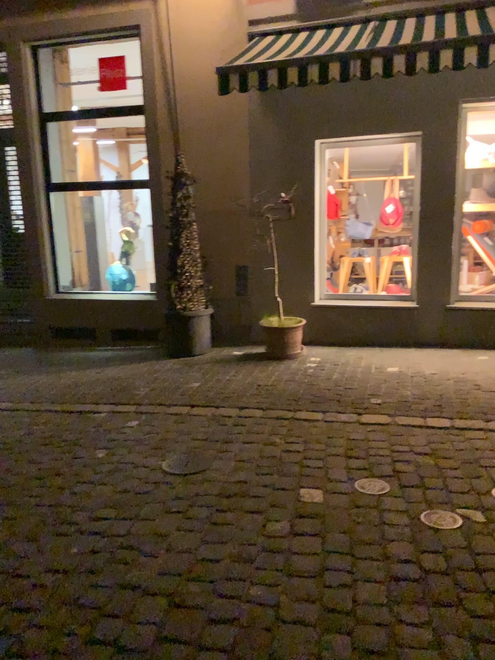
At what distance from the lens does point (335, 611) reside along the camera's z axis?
1.99 m

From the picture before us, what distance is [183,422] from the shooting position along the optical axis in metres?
4.13

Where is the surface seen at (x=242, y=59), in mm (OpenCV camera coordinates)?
(-34, -2224, 4602)

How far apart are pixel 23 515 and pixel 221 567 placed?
117 centimetres

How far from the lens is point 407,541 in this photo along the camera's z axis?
2.44 metres

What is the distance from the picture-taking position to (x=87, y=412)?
4496 millimetres

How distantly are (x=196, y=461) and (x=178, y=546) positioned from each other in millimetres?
971

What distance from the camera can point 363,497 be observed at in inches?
113

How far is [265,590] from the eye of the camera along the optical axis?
212cm

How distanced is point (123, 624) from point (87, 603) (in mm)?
204

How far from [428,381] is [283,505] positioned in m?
2.34

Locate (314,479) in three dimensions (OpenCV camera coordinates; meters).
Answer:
(0.39, 0.89, 3.09)

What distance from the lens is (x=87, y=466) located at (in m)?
3.41

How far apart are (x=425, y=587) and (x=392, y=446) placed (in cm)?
145

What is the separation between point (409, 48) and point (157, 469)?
3.49 meters

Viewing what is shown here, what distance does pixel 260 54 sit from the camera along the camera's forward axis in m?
4.53

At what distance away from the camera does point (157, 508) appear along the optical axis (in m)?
2.82

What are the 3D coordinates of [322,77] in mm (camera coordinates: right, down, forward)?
(610, -1975, 4387)
